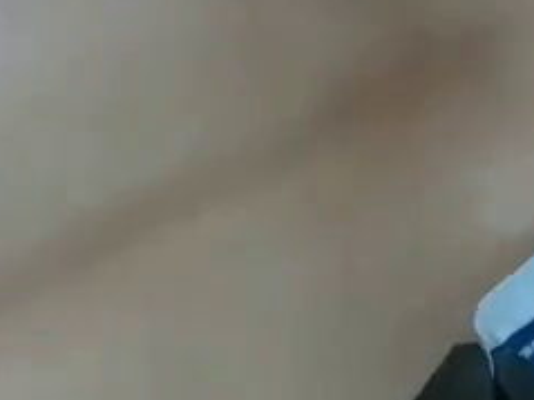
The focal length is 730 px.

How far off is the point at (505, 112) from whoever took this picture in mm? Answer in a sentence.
The z-distance from the camera to the point at (505, 112) is 117 millimeters.

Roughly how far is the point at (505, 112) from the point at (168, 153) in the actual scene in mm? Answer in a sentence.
The distance separating the point at (505, 112) and the point at (168, 153) is roughly 56 millimeters.

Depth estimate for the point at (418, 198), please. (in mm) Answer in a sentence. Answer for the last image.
Relative to the camera, the point at (418, 198) sits at a depth of 119 millimeters.

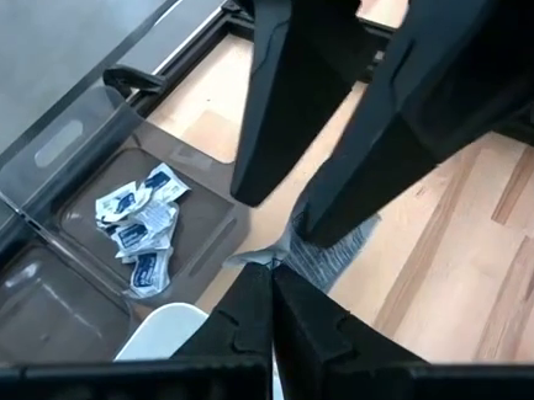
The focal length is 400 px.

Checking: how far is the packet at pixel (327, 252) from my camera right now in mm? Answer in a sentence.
In this image, the depth of the packet at pixel (327, 252) is roughly 110 millimeters.

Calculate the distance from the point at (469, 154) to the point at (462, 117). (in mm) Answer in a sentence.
The vector from the point at (469, 154) to the point at (462, 117) has a length of 340 millimeters.

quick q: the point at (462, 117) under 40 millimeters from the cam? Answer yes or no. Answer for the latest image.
no

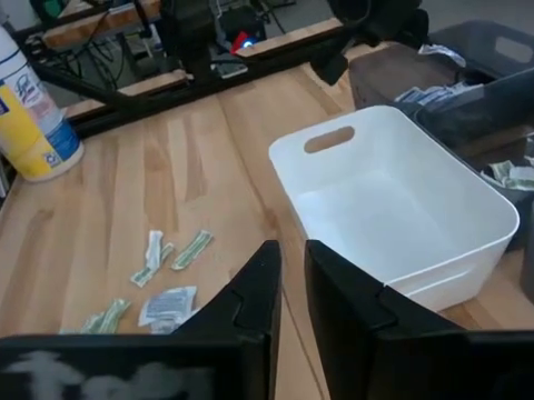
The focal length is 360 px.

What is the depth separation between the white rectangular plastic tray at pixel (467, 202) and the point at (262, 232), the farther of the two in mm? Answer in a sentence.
Measured from the camera, the point at (262, 232) sits behind the white rectangular plastic tray at pixel (467, 202) by 106 millimeters.

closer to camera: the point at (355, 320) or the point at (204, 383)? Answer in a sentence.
Between the point at (355, 320) and the point at (204, 383), the one closer to the camera is the point at (204, 383).

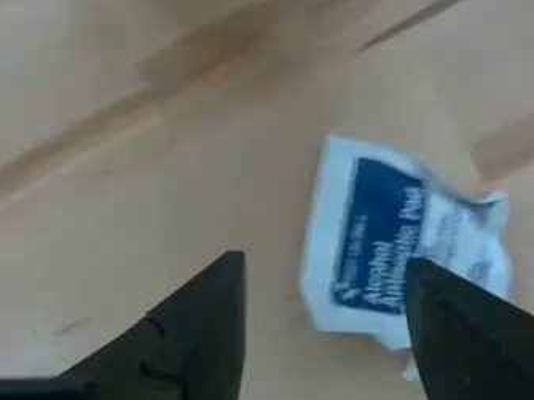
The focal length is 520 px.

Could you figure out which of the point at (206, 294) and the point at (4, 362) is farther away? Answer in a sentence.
Measured from the camera, the farther of the point at (206, 294) and the point at (4, 362) is the point at (4, 362).

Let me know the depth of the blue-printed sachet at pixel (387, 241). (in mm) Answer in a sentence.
The blue-printed sachet at pixel (387, 241) has a depth from the camera of 126 millimeters.

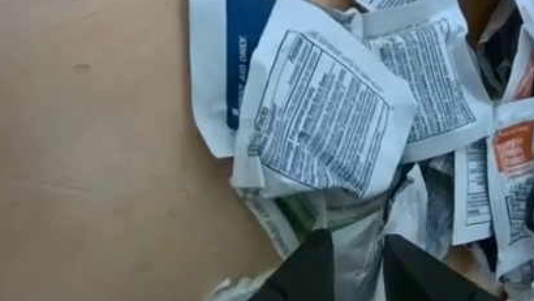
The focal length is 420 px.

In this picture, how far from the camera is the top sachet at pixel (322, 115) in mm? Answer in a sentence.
The top sachet at pixel (322, 115) is at a depth of 100 millimeters.

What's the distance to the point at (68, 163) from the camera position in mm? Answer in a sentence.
The point at (68, 163) is at a depth of 91 millimeters.

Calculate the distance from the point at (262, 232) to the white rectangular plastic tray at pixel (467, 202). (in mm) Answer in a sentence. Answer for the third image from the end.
The distance separating the point at (262, 232) and the white rectangular plastic tray at pixel (467, 202) is roughly 199 millimeters.

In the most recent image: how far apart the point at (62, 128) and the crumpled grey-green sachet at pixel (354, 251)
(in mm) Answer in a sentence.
The distance from the point at (62, 128) to the crumpled grey-green sachet at pixel (354, 251) is 72 millimeters.

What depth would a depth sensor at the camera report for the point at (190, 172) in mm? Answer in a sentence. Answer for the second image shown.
Measured from the camera, the point at (190, 172) is 404 millimeters away.

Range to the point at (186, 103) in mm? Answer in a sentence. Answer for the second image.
The z-distance from the camera to the point at (186, 103) is 463 millimeters.

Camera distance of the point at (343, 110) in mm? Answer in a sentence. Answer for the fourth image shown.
The estimated depth of the point at (343, 110) from the camera is 127 millimeters.

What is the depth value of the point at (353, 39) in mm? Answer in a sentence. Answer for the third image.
The point at (353, 39) is at a depth of 381 millimeters.

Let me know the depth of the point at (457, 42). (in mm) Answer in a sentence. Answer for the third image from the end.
The point at (457, 42) is at a depth of 481 millimeters.

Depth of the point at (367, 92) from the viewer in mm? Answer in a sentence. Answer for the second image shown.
The point at (367, 92) lies at roughly 94 millimeters from the camera.

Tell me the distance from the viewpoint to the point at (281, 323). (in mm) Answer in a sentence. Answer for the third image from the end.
The camera depth at the point at (281, 323) is 311 millimeters.

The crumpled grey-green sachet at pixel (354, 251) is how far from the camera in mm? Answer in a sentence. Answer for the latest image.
From the look of it, the crumpled grey-green sachet at pixel (354, 251) is 107 millimeters from the camera.

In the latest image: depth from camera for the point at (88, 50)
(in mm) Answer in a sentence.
The camera is separated from the point at (88, 50) by 93 millimeters.

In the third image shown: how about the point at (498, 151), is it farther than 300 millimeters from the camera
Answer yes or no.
yes

